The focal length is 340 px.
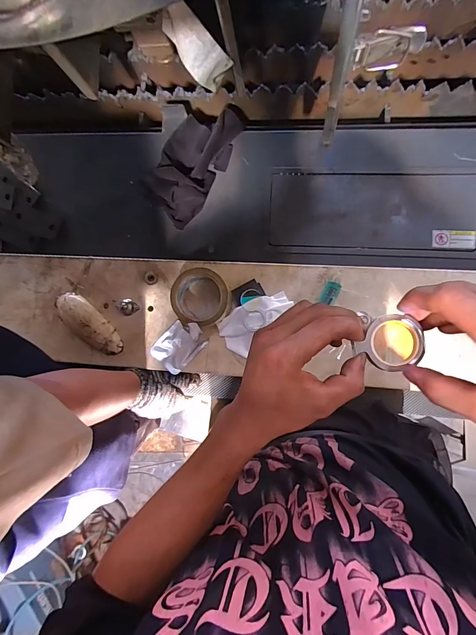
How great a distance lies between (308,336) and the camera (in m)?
0.25

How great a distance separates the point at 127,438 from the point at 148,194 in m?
0.48

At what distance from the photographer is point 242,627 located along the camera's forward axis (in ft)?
0.71

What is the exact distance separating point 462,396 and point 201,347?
1.505 feet

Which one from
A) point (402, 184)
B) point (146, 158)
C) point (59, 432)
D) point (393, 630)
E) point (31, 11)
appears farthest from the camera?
point (146, 158)

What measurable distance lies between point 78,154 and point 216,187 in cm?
28.1

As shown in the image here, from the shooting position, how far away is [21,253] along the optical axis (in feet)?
2.29

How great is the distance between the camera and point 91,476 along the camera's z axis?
0.56 m

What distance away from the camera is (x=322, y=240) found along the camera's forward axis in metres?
0.62

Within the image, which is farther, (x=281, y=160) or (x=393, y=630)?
(x=281, y=160)

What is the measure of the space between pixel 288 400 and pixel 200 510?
13.2cm

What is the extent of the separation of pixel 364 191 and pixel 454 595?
58.6 centimetres

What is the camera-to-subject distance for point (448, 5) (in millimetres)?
639

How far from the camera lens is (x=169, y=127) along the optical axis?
668 mm

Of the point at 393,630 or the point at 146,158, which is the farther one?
the point at 146,158

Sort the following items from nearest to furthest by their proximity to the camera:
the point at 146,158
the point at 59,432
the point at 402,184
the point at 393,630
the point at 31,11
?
the point at 393,630 → the point at 31,11 → the point at 59,432 → the point at 402,184 → the point at 146,158

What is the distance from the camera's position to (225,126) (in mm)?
655

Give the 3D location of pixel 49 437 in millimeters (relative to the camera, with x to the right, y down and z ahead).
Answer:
(-167, 106, 298)

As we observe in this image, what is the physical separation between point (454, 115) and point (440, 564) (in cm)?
77.1

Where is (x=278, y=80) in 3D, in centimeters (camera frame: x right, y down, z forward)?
(8.6, -49.8, 72.0)

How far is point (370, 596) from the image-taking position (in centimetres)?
21.2

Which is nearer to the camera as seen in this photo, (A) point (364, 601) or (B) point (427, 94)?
(A) point (364, 601)

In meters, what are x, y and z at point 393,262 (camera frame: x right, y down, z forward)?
(0.282, -0.099, 0.606)
